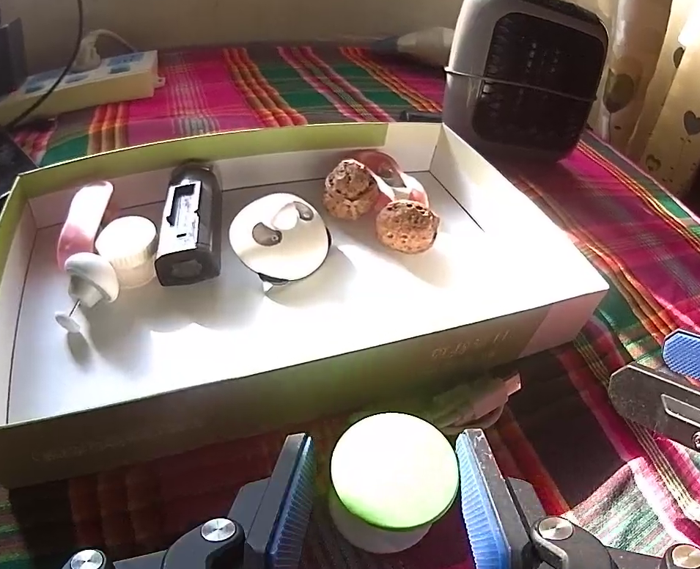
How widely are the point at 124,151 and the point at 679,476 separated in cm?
29.4

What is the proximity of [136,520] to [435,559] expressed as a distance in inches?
3.64

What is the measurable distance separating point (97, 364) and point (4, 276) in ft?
0.201

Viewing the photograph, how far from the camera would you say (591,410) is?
163 millimetres

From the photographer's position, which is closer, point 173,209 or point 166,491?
point 166,491

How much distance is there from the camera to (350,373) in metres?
0.130

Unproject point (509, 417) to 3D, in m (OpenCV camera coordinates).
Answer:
(0.060, 0.050, 0.157)

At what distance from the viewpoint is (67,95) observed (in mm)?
305

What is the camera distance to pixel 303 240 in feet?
0.628

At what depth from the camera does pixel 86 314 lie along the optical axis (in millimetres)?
164

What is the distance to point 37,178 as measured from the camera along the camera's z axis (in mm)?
181

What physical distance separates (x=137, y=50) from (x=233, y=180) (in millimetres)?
355

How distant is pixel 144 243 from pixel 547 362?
0.177 metres

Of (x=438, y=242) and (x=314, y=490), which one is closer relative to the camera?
(x=314, y=490)

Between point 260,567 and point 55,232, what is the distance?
8.03 inches

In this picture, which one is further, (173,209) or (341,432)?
(173,209)

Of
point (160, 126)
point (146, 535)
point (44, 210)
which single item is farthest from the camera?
point (160, 126)

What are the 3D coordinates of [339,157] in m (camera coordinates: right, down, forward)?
(-0.007, -0.071, 0.246)

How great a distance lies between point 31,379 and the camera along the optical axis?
5.44 inches

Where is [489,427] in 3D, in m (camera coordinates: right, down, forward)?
(0.050, 0.051, 0.153)

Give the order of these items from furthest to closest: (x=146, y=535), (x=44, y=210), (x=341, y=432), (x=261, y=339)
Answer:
(x=44, y=210) → (x=261, y=339) → (x=341, y=432) → (x=146, y=535)

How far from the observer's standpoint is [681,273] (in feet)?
0.833

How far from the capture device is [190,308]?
0.174 m
